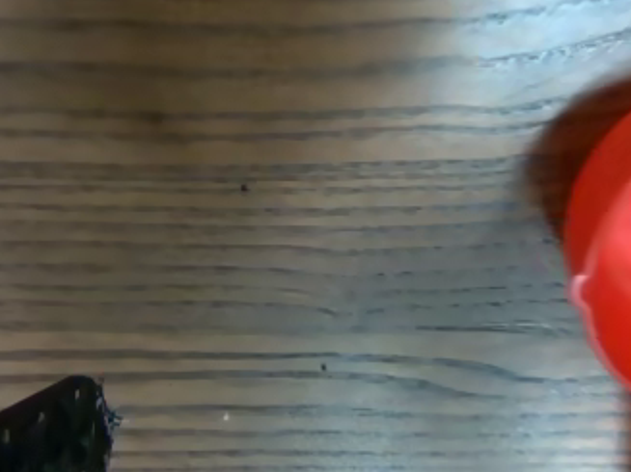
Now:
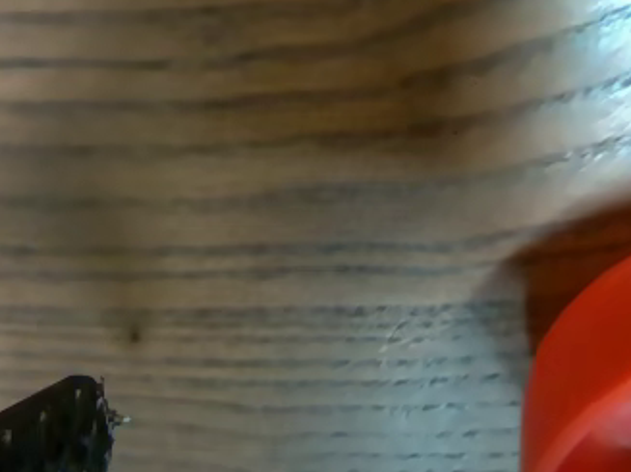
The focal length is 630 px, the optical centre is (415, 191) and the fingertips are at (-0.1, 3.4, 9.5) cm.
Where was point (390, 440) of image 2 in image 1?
[447, 276]
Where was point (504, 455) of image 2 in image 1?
[537, 286]
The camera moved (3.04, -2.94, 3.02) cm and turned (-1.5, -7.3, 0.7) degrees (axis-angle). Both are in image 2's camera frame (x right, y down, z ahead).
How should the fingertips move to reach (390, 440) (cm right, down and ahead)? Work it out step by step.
Match in image 1: (447, 276)
Lens distortion: small
Without the rotation = (447, 276) rotated by (1.5, 7.3, -0.7) degrees = (529, 259)
Shift in y = 259 - 440 = -181 px
Pixels from centre = 259 - 191 = 68 px
Depth = (focal length * move down - pixels from centre * move ahead) / shift = (630 * (-2.94) - 68 * 3.02) / (-181) = (-1852.2 - 205.36) / (-181) = -2057.56 / (-181) = 11.4 cm
Right of the camera = (x - centre x) * depth / focal length = (390 - 415) * 11.4 / 630 = -0.5 cm
Down from the camera = (y - centre y) * depth / focal length = (440 - 191) * 11.4 / 630 = 4.5 cm
From the fingertips = (right, down, depth) - fingertips = (-0.5, 4.5, 11.4) - (-0.1, 3.4, 9.5) = (-0.4, 1.1, 1.9) cm
Is that point where the fingertips would close? no
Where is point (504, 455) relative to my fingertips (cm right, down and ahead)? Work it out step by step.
Match in image 1: (537, 286)
Lens distortion: small
Without the rotation = (537, 286) rotated by (1.5, 7.3, -0.7) degrees = (623, 270)
Shift in y = 270 - 455 = -185 px
Pixels from centre = 270 - 191 = 79 px
Depth = (focal length * move down - pixels from centre * move ahead) / shift = (630 * (-2.94) - 79 * 3.02) / (-185) = (-1852.2 - 238.58) / (-185) = -2090.78 / (-185) = 11.3 cm
Right of the camera = (x - centre x) * depth / focal length = (504 - 415) * 11.3 / 630 = 1.6 cm
Down from the camera = (y - centre y) * depth / focal length = (455 - 191) * 11.3 / 630 = 4.7 cm
From the fingertips = (right, down, depth) - fingertips = (1.6, 4.7, 11.3) - (-0.1, 3.4, 9.5) = (1.7, 1.3, 1.8) cm
Is that point where the fingertips would close? no
